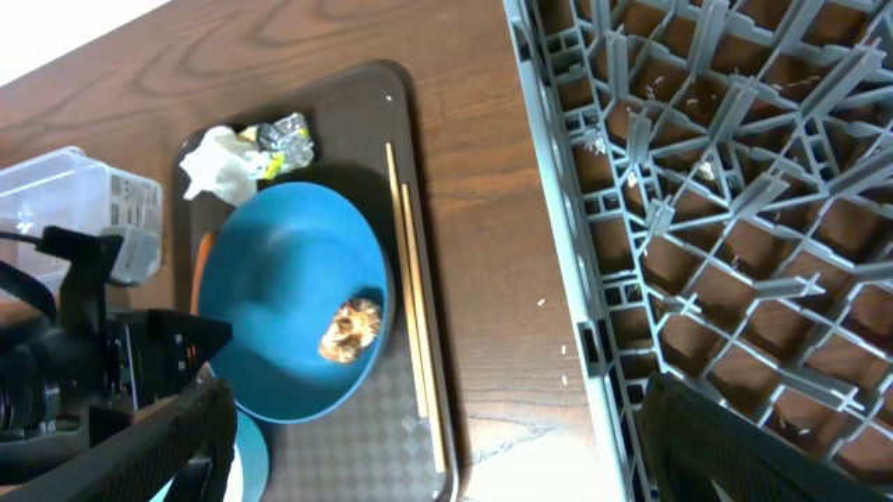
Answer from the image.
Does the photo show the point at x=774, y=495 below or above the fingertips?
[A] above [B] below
B
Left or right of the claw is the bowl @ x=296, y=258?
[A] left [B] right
A
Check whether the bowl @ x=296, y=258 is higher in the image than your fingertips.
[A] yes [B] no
A
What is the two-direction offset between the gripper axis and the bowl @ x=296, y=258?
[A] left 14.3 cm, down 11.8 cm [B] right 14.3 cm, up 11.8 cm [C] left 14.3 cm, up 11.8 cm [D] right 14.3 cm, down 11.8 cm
A
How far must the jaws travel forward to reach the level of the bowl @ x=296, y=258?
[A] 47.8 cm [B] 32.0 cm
B
